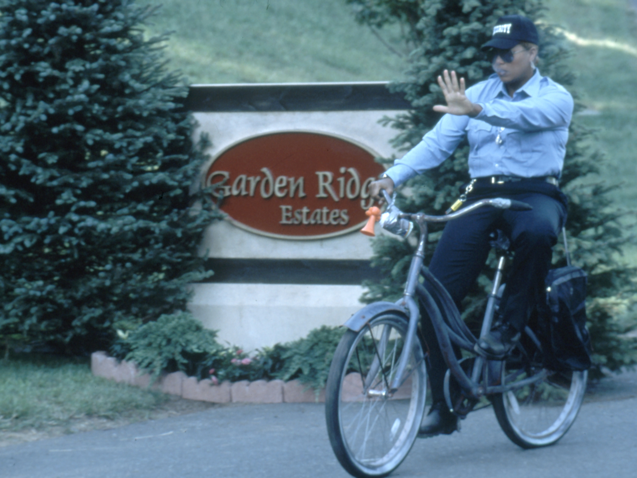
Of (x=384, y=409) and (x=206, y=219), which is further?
(x=206, y=219)

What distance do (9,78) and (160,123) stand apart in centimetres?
117

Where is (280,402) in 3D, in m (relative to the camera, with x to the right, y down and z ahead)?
(-0.24, 1.02, 10.94)

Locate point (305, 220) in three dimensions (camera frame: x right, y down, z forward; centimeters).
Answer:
(-9, -14, 1309)

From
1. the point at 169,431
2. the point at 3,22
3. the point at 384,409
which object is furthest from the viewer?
the point at 3,22

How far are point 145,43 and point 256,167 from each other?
4.60 feet

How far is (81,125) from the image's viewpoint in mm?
11657

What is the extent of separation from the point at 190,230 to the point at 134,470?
4.73 m

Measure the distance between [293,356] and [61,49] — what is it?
2.62 meters

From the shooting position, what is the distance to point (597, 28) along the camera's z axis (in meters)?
74.4

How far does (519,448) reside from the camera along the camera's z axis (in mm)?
8893

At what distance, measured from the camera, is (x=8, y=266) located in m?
11.6

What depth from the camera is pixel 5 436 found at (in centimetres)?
920

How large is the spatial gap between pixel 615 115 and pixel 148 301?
3471cm

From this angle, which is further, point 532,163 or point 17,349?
point 17,349

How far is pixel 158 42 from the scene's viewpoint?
12545mm

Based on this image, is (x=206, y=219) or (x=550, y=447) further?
(x=206, y=219)

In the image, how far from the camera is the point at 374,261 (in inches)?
452

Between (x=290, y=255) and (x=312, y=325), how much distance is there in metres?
0.62

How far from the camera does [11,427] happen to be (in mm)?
9423

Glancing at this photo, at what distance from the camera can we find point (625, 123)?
43991mm

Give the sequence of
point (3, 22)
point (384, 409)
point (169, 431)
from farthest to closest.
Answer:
point (3, 22)
point (169, 431)
point (384, 409)

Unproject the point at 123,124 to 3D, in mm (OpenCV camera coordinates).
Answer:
(-1339, -784, 11992)
